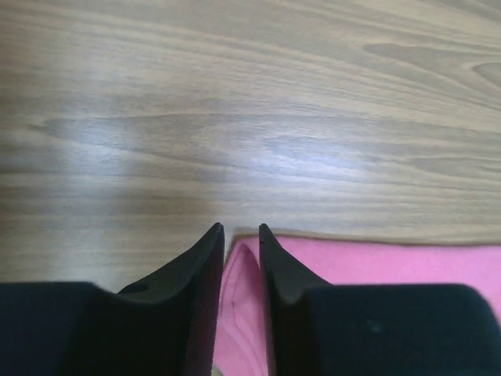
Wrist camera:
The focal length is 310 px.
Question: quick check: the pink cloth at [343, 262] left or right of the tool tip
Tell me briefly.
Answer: Easy: right.

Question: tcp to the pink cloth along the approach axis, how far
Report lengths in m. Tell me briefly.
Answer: About 0.021 m, forward only.

